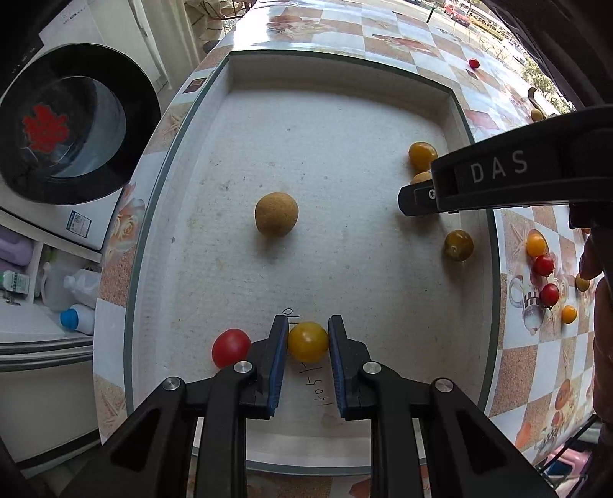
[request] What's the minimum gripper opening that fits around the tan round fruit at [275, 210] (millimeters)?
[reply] Close to 23 mm.
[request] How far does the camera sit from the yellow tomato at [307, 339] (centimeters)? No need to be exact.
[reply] It's about 11 cm away.
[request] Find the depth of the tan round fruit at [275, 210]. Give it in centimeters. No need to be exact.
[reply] The camera is 12 cm from the tan round fruit at [275, 210].
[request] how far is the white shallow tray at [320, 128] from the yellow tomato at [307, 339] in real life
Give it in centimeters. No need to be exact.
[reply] Somewhere around 15 cm.
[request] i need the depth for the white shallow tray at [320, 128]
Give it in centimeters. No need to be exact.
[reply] Its depth is about 16 cm.
